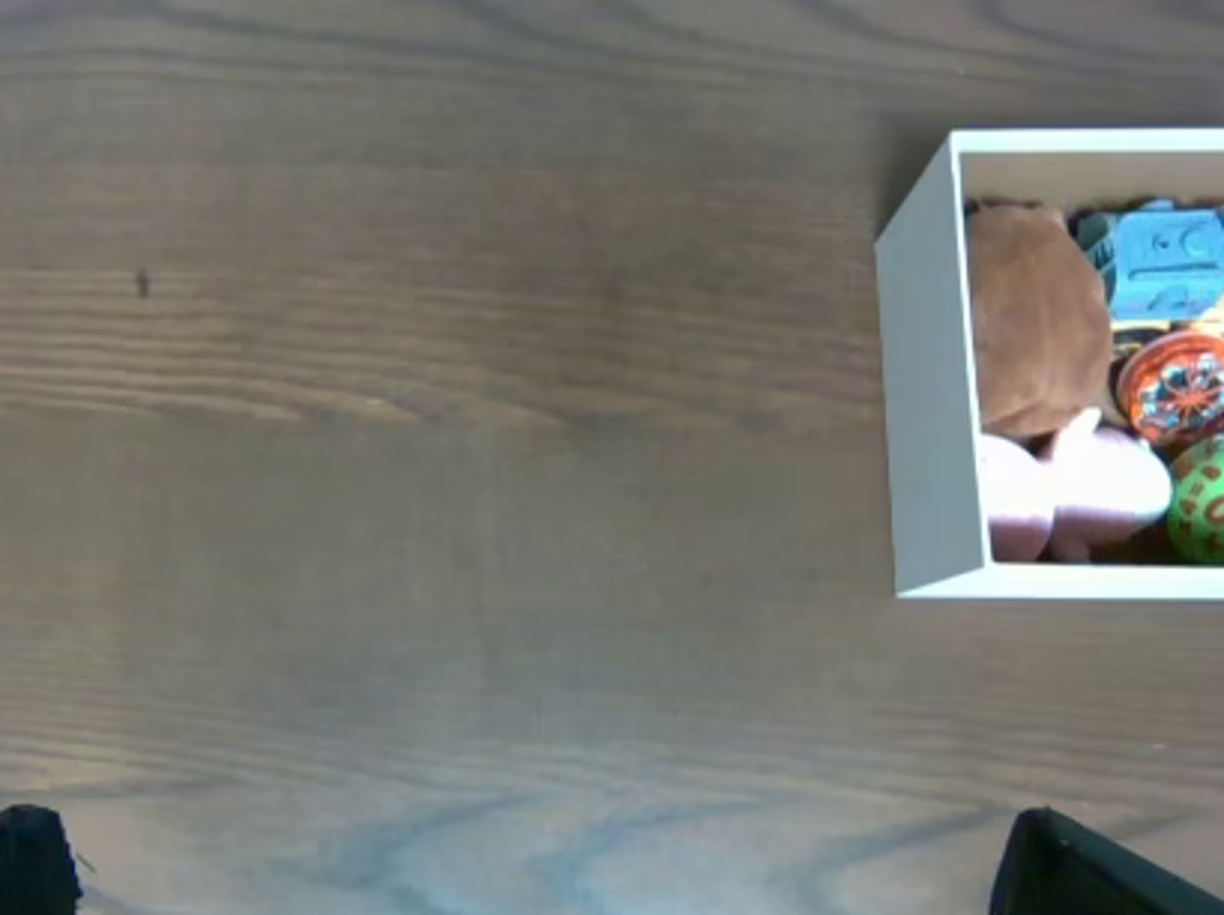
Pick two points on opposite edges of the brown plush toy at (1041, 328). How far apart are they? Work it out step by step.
Actual size ≈ 9.9 cm
Endpoints: (1031, 207), (1050, 433)
Size in the image = √((1050 − 1031)² + (433 − 207)²) = 227 px
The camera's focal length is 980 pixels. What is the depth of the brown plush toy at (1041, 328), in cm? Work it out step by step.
Distance from the camera = focal length × actual size ÷ size in the image = 980 × 9.9 ÷ 227 = 42.7 cm
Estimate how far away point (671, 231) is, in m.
0.510
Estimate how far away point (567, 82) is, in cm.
52.9
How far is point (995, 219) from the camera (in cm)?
41.7
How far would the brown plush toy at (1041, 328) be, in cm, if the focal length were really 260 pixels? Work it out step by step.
Distance from the camera = focal length × actual size ÷ size in the image = 260 × 9.9 ÷ 227 = 11.3 cm
